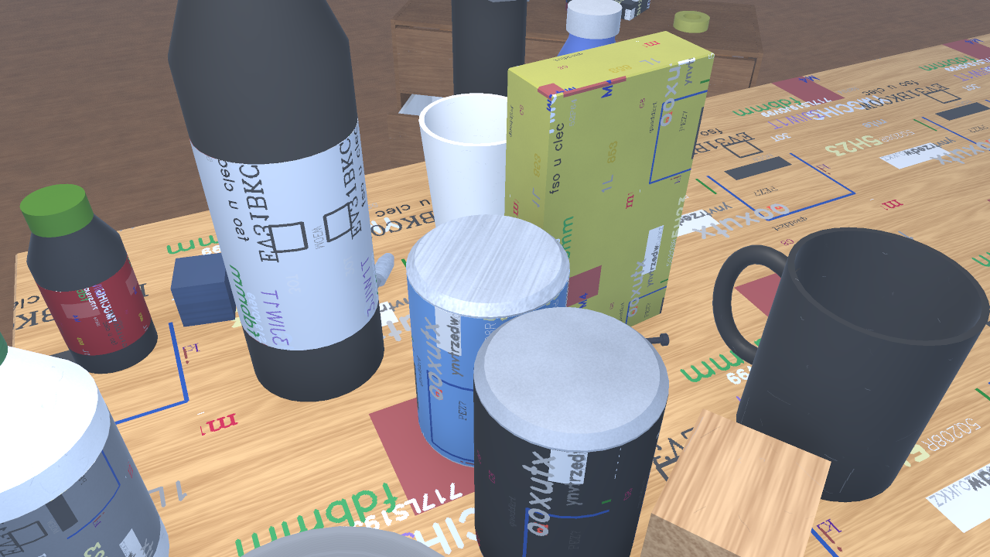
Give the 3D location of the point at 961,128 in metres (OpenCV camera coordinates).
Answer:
(0.428, -0.137, 0.669)

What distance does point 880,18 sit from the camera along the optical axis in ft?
11.110

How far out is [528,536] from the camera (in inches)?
11.31

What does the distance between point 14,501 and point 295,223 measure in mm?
150

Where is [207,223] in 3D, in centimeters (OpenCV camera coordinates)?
(-21.1, -4.0, 53.6)

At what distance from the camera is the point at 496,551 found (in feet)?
1.017

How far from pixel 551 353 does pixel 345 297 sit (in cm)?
13.5

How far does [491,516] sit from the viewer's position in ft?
0.981

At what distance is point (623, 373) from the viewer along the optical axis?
27.2 centimetres

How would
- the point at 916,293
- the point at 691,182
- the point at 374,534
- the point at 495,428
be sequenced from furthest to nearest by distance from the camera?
1. the point at 691,182
2. the point at 916,293
3. the point at 374,534
4. the point at 495,428

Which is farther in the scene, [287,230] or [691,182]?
[691,182]

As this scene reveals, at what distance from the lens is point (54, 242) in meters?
0.369

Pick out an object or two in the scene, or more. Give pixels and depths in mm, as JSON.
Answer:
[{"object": "box", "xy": [608, 162], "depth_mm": 359}, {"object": "bottle", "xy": [87, 281], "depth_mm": 380}]

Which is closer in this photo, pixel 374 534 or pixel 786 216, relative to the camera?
pixel 374 534

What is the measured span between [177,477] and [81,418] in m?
0.114

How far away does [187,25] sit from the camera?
0.287 metres

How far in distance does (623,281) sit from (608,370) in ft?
0.514

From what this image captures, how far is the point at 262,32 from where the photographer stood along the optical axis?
28.3 centimetres
